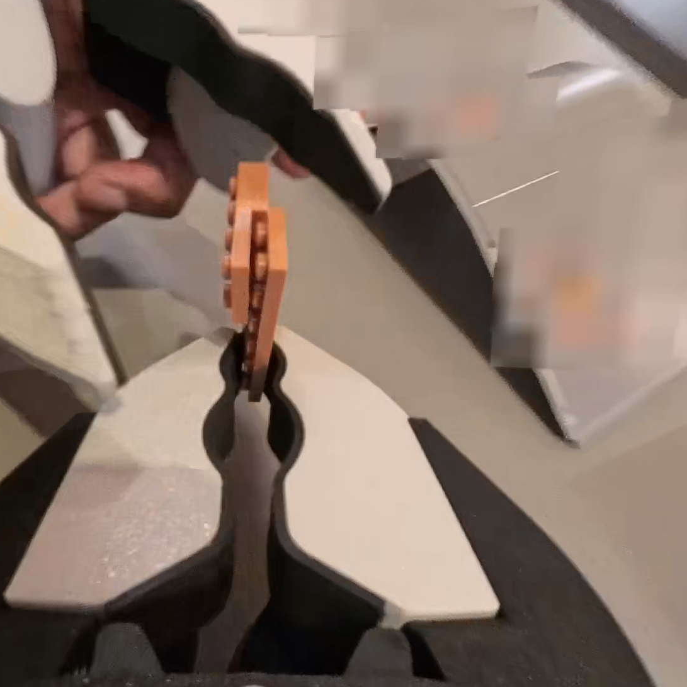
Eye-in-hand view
[request] Taking 6.6 centimetres as the threshold, is pixel (215, 118) beyond it from the camera?
[reply] yes
[request] What depth would a depth sensor at the camera report for pixel (34, 278)? Roughly is fine. Say it as you would aloud.
[reply] seven centimetres
[request] Does pixel (592, 50) or pixel (397, 269) sit farther from the camera?
[reply] pixel (592, 50)
[request] What's the distance to pixel (56, 538) from the camera position? Roughly is fine. Say it as you would aloud.
[reply] six centimetres
[request] Which is closer to the camera if you compare pixel (430, 616) and pixel (315, 310)?
[reply] pixel (430, 616)
